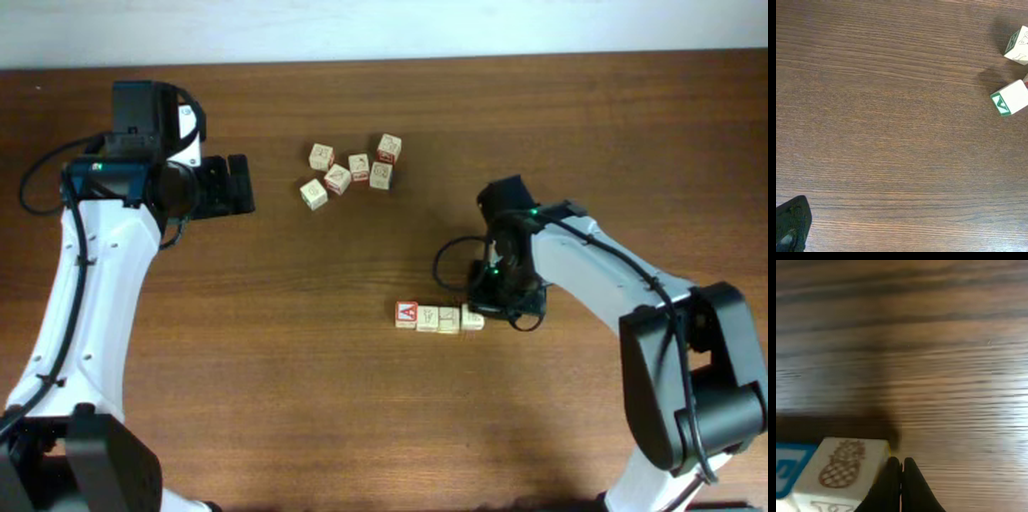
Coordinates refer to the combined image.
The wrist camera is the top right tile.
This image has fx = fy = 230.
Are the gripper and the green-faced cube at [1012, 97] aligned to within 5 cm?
nope
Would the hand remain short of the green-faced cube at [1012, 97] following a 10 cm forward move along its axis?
yep
